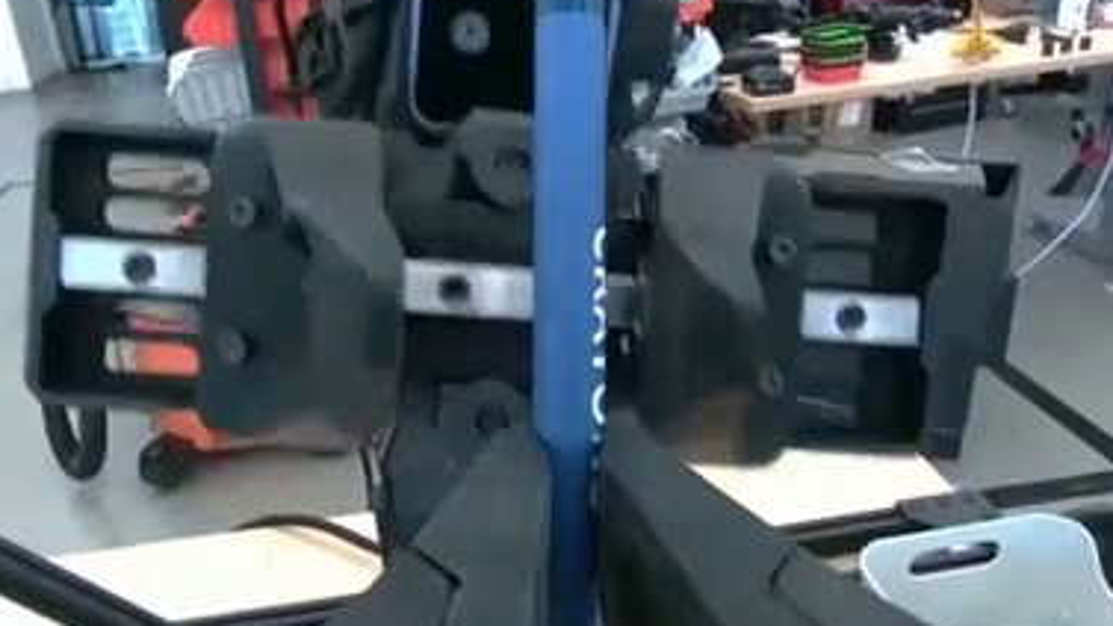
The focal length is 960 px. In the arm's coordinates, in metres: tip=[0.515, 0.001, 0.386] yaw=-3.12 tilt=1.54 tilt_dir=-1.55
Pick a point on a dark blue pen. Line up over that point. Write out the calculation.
Dark blue pen: at (571, 270)
Where the gripper would land: (563, 466)
Offset right in the image ≈ 0.003 m
Offset up in the image ≈ -0.003 m
Image right, in the arm's axes = (cos(yaw), sin(yaw)) = (cos(-3.12), sin(-3.12)) = (-1.000, -0.022)
Image up, in the arm's axes = (-sin(yaw), cos(yaw)) = (0.022, -1.000)
Move = offset right × image right + offset up × image up = 0.003 × (-1.000, -0.022) + (-0.003) × (0.022, -1.000) = (-0.003, 0.003) m
Goal = tip + move = (0.515, 0.001) + (-0.003, 0.003) = (0.512, 0.004) m
Length of the move = √((-0.003)² + 0.003²) = 0.004 m
Lined up before moving (within 0.02 m)? 0.004 < 0.02, so yes
